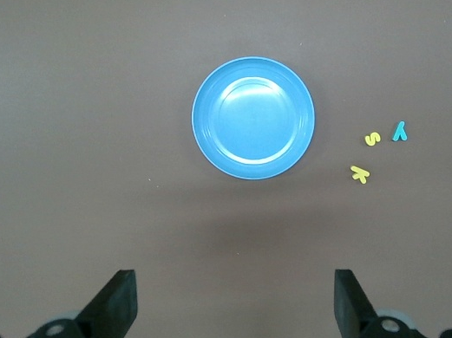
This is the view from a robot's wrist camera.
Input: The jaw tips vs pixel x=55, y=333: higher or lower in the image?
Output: The jaw tips are higher in the image.
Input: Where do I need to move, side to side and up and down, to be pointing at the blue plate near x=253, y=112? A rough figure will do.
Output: To aim the arm at the blue plate near x=253, y=112, jog it 0 inches to the right and 4 inches up.
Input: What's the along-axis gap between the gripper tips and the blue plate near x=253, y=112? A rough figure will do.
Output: In the gripper's forward direction, the gap from the tips to the blue plate near x=253, y=112 measures 16 inches.
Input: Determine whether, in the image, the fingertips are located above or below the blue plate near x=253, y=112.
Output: In the image, the fingertips are below the blue plate near x=253, y=112.
